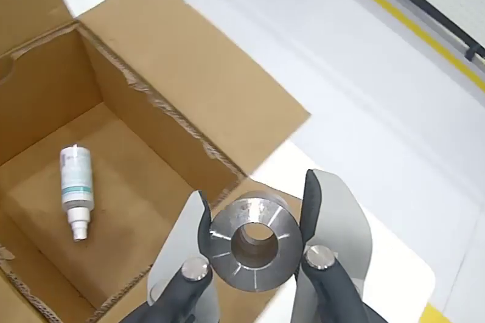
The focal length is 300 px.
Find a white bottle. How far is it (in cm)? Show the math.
Position in the image: (73, 159)
Edge pixels: (73, 145), (80, 239)
Apparent span = √((80 - 73)² + (239 - 145)²) = 94 px
Physical span ≈ 13.1 cm
Depth = focal length · physical span / apparent span = 300 · 13.1 / 94 = 41.8 cm
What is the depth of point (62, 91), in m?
0.41
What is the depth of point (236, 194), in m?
0.32
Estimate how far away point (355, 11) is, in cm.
186.0
